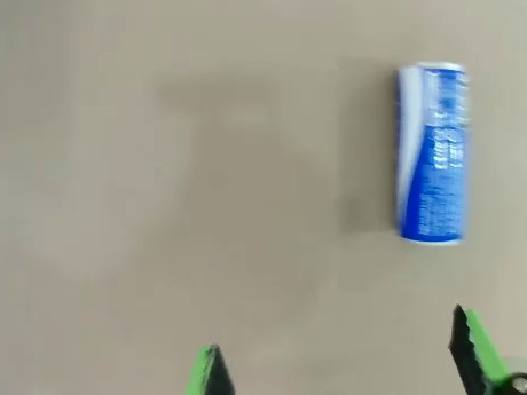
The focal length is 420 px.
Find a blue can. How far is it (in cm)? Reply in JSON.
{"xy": [431, 89], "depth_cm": 27.7}
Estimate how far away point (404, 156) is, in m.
0.301
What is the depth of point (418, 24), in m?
0.312
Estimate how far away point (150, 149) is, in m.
0.269
